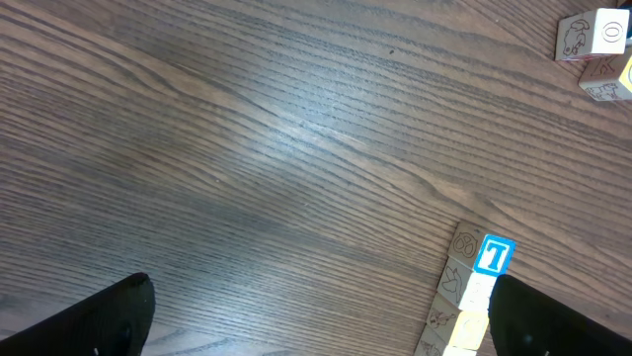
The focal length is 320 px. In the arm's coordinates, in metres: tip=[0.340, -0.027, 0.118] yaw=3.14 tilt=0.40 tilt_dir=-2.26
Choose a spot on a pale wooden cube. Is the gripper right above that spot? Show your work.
Pale wooden cube: pixel (606, 77)
Where the gripper would land: (266, 200)
Error right in the image ≈ 0.260 m
Error up in the image ≈ 0.091 m
Image right, in the arm's axes = (cos(yaw), sin(yaw)) = (cos(3.14), sin(3.14)) = (-1.000, 0.002)
Image up, in the arm's axes = (-sin(yaw), cos(yaw)) = (-0.002, -1.000)
Move = error right × image right + error up × image up = 0.260 × (-1.000, 0.002) + 0.091 × (-0.002, -1.000) = (-0.260, -0.090) m
New position = tip + move = (0.340, -0.027) + (-0.260, -0.090) = (0.080, -0.117) m
Distance to move = √((-0.260)² + (-0.090)²) = 0.275 m
Lined up (within 0.02 m)? 0.275 ≥ 0.02, so no
